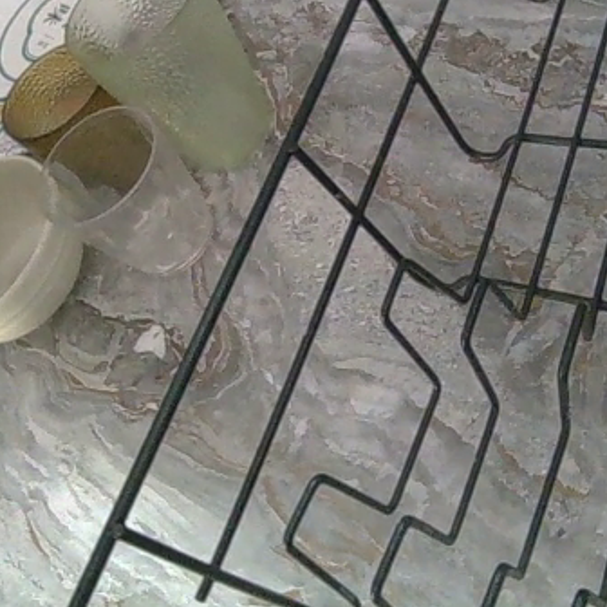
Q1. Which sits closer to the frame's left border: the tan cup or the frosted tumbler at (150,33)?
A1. the tan cup

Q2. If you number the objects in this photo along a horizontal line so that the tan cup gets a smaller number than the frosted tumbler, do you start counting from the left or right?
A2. left

